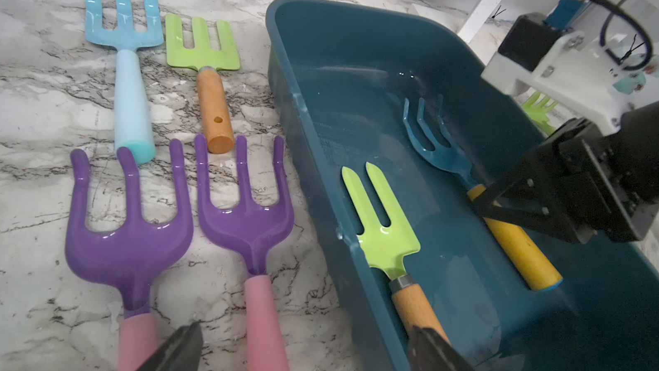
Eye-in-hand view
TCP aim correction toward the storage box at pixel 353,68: Right by 2.4 inches, then up by 1.9 inches.
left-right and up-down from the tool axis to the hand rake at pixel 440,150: Right by 6.0 inches, then down by 1.0 inches.
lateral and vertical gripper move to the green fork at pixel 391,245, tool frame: Right by 2.8 inches, then down by 2.3 inches.
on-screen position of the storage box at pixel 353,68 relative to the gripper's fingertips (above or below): Above.
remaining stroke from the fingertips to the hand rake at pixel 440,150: 9.0 inches.
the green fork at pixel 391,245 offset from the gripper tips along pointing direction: 4.6 inches.
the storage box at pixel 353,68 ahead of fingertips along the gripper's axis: 11.7 inches.
